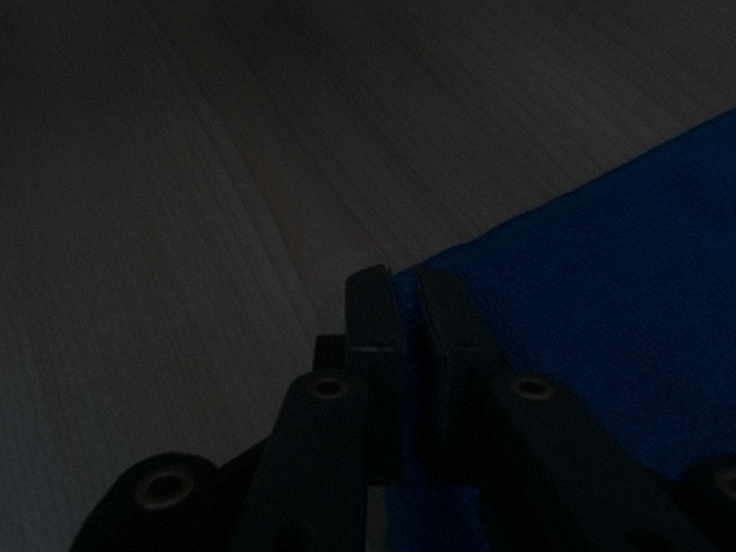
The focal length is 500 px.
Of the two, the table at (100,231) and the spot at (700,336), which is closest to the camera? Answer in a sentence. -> The spot at (700,336) is nearer.
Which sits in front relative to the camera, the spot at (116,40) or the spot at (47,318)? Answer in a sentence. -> The spot at (47,318) is closest.
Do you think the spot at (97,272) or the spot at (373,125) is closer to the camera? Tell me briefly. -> Closer: the spot at (97,272)
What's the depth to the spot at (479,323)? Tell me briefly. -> About 3.3 inches from the camera.
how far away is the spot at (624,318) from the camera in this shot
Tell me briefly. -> Somewhere near 3.8 inches.
